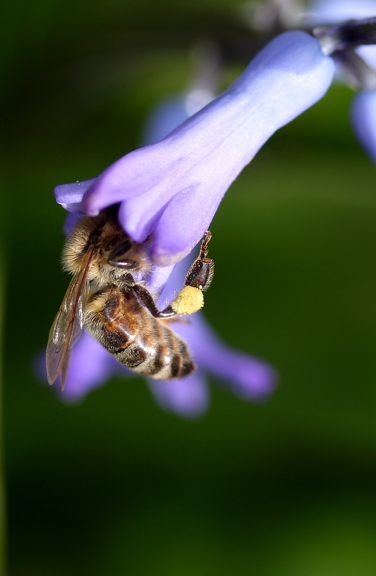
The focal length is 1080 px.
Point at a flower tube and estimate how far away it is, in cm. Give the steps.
Position in the image: (205, 151)
Edges: (120, 222), (320, 51)
Apparent span = √((320 − 120)² + (222 − 51)²) = 263 px
Physical span ≈ 1.6 cm
Distance = focal length × physical span / apparent span = 1080 × 1.6 / 263 = 6.6 cm
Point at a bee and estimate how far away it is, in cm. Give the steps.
Position in the image: (120, 302)
Edges: (74, 229), (170, 378)
Apparent span = √((170 − 74)² + (378 − 229)²) = 177 px
Physical span ≈ 1.2 cm
Distance = focal length × physical span / apparent span = 1080 × 1.2 / 177 = 7.3 cm
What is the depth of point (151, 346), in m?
0.072
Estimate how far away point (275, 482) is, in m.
0.094
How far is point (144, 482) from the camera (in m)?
0.095
